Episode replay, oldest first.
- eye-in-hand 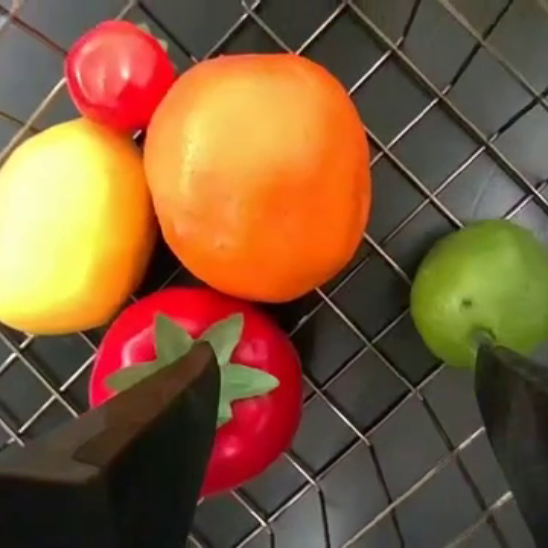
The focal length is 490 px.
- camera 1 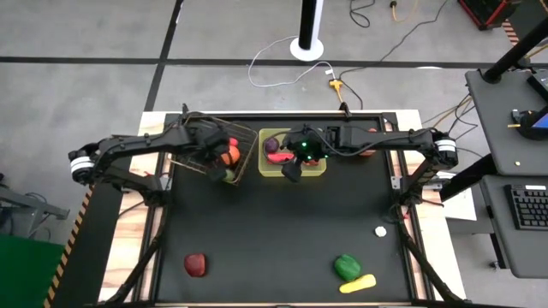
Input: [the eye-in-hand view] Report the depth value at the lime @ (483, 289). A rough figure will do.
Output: approx. 146 millimetres
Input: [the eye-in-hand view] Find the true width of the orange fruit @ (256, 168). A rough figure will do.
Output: approx. 65 millimetres
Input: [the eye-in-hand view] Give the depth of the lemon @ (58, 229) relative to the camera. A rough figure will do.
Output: approx. 152 millimetres
